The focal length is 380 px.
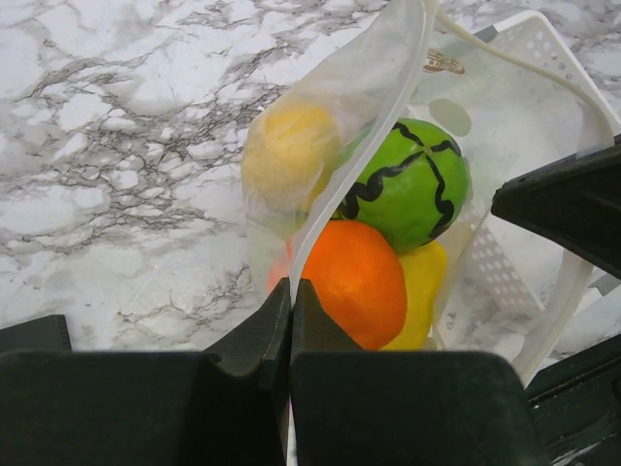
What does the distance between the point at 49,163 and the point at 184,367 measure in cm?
47.9

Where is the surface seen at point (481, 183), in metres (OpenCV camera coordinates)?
(0.205, -0.067, 0.462)

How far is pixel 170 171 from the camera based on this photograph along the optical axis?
0.426 metres

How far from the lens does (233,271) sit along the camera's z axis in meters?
0.413

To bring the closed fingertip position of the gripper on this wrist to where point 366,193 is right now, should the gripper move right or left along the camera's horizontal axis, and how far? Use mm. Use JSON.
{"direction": "right", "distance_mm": 34}

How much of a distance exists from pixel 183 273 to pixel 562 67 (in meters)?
0.484

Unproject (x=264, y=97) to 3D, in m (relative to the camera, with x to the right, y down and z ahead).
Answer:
(-0.059, -0.169, 0.458)

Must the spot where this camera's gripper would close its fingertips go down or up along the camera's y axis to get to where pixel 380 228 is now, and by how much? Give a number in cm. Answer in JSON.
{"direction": "up", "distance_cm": 2.4}

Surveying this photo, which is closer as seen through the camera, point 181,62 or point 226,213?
point 226,213

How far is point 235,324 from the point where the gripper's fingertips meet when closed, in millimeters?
274

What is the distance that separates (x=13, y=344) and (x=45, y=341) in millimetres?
27

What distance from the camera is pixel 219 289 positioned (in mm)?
408

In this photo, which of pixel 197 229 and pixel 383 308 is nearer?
pixel 383 308

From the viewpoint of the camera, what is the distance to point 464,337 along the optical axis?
0.429 m

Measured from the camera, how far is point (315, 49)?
18.85 inches

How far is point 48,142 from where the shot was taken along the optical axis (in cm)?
41.6

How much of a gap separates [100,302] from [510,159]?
503 millimetres

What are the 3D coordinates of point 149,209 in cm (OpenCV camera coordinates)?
(-18.0, -3.1, 41.5)

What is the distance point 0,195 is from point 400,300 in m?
0.439

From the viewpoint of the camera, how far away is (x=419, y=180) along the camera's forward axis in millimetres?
193

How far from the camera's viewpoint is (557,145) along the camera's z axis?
1.574 ft

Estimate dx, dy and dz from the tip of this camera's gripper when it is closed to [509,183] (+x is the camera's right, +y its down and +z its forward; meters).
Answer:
(0.093, -0.042, 0.016)

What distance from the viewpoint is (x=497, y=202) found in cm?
16.9

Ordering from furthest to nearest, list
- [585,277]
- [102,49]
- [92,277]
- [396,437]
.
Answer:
[102,49] → [92,277] → [585,277] → [396,437]

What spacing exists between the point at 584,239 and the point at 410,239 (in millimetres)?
82

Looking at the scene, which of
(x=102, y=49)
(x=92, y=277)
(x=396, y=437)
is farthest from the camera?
(x=102, y=49)

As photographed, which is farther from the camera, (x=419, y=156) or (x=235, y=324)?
(x=235, y=324)
